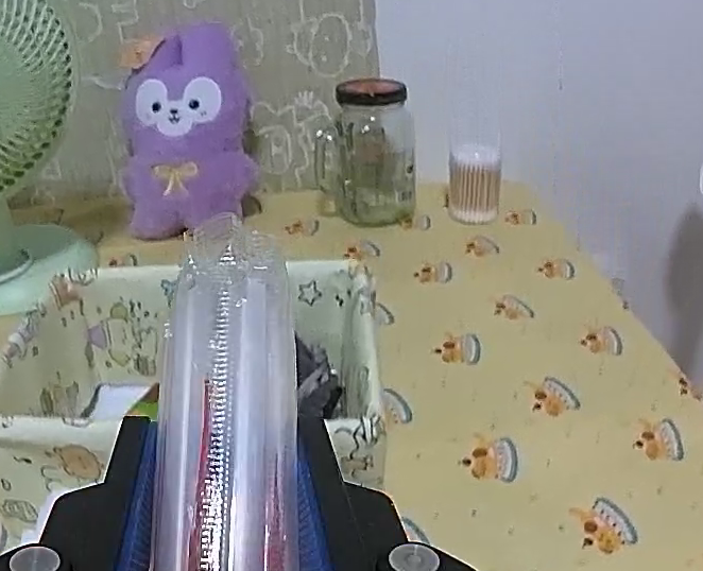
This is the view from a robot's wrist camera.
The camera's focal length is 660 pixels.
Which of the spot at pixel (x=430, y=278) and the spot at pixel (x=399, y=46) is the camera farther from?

The spot at pixel (x=399, y=46).

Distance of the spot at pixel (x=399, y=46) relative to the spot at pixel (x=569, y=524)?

Roughly 54.7 cm.

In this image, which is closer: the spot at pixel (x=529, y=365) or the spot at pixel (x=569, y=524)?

The spot at pixel (x=569, y=524).

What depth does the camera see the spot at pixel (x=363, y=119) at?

Roughly 62.5 cm.

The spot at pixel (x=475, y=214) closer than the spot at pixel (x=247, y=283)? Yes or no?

No.

